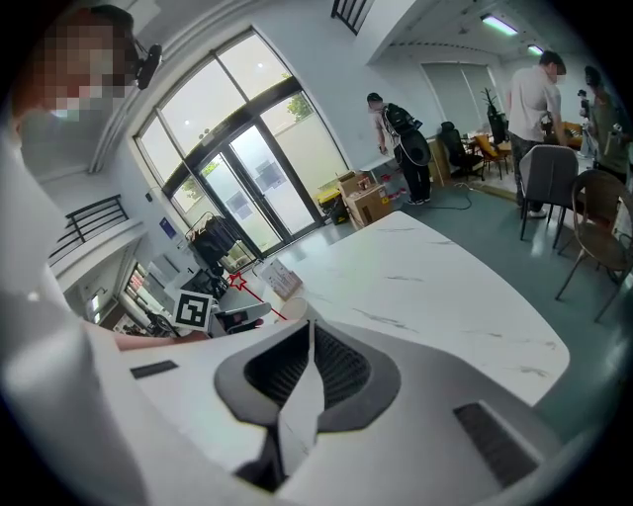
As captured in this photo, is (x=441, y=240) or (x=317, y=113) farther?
(x=317, y=113)

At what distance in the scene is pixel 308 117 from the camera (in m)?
2.087

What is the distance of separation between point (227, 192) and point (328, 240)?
216.7 cm

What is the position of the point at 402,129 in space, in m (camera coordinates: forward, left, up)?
(1.305, -0.997, 1.376)

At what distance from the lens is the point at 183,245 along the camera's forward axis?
2.731m

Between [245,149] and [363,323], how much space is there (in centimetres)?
309.7

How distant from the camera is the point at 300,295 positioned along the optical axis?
50.5 cm

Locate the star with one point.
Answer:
(234, 281)

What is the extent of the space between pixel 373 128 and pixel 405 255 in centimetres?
261.2

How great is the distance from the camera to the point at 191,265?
2.970 m

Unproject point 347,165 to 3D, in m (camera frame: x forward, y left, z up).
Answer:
(2.434, -0.576, 1.497)

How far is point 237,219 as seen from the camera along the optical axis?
2.855 m

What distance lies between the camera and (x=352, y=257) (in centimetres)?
52.5

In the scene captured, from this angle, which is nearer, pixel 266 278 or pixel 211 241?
pixel 266 278

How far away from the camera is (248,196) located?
2652 millimetres

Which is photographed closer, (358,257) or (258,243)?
(358,257)

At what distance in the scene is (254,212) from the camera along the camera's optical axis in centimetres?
281.9

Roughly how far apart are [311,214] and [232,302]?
2.277m

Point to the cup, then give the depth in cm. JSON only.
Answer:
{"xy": [295, 308], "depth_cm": 34.5}
